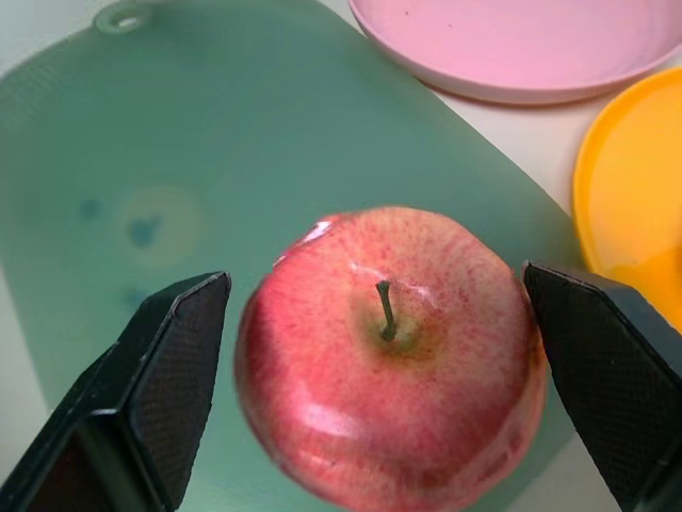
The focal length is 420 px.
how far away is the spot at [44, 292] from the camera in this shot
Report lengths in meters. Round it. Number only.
0.19

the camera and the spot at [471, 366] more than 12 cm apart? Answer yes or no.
no

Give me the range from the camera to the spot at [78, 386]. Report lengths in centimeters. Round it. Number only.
6

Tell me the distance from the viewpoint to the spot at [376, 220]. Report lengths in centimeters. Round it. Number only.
10

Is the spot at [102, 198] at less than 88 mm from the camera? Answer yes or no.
no

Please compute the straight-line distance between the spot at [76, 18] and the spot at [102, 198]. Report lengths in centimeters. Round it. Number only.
16

